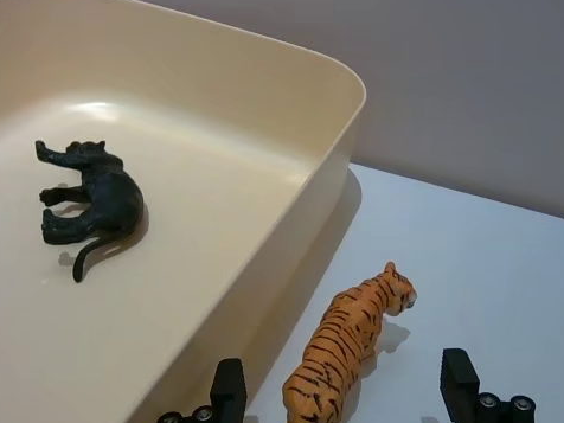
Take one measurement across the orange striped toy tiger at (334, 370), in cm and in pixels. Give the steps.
Actual size: about 2.3 cm
Endpoints: (305, 352), (353, 382)
Apparent size = sqrt((353 - 305)^2 + (382 - 352)^2) = 57 px
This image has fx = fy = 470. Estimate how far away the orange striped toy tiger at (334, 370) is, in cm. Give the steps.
Depth = focal length * actual size / apparent size = 470 * 2.3 / 57 = 19.0 cm
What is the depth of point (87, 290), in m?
0.252
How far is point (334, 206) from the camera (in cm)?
30.5
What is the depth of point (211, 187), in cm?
31.2
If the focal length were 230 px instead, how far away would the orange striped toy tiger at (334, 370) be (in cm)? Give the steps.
Depth = focal length * actual size / apparent size = 230 * 2.3 / 57 = 9.3 cm
